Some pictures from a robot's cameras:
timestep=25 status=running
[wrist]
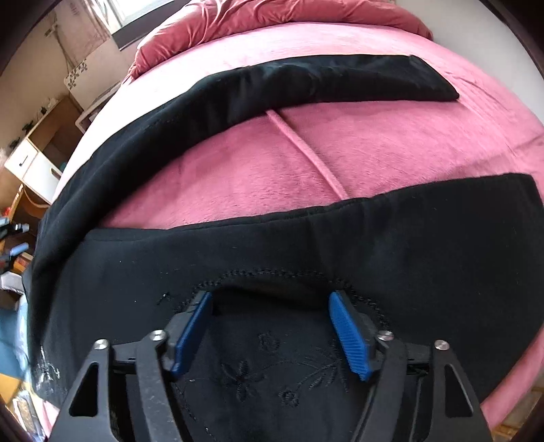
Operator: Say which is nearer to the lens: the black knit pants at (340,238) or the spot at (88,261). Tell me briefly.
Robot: The black knit pants at (340,238), I think.
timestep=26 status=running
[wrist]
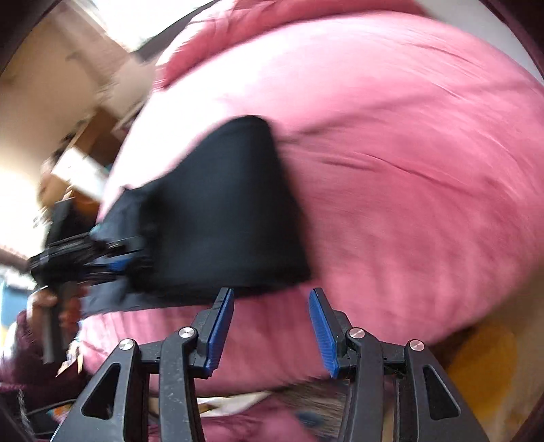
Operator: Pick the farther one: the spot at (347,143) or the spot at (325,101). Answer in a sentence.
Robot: The spot at (325,101) sits farther back.
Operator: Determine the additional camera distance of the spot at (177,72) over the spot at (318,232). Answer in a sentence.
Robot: My estimate is 0.651 meters.
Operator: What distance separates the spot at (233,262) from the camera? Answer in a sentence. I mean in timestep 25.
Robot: The spot at (233,262) sits about 0.115 meters away.
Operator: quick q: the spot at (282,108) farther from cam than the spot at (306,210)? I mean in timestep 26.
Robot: yes
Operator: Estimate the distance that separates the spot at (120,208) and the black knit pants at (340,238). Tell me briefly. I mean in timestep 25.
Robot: About 0.221 meters apart.
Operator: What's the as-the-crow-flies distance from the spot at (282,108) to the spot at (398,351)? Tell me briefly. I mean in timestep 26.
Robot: Best guess: 0.295 meters.
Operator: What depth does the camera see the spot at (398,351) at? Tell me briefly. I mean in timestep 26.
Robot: Close to 0.064 meters.
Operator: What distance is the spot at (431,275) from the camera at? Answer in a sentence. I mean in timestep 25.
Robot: It's roughly 0.096 meters from the lens.
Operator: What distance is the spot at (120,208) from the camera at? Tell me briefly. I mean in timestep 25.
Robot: Close to 0.190 meters.
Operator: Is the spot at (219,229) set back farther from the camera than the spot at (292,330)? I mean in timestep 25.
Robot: yes
